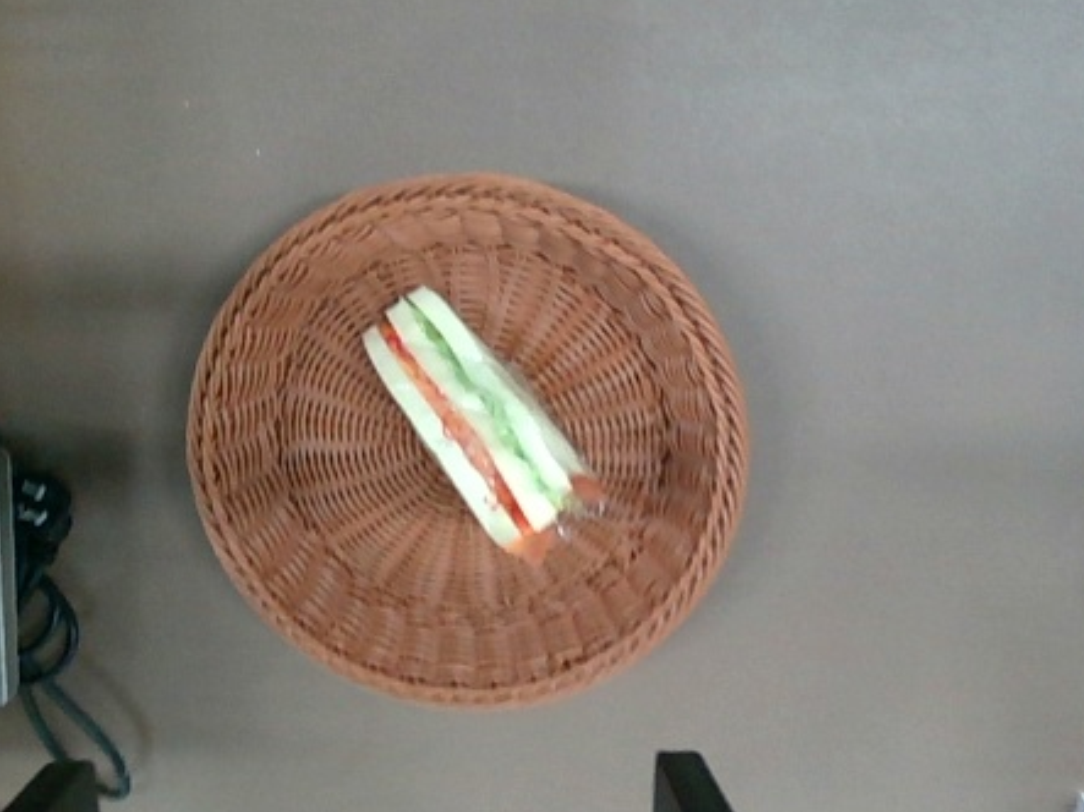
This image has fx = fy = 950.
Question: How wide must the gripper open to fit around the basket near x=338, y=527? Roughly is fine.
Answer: 29 centimeters

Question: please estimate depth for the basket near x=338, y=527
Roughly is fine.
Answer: 55 centimeters

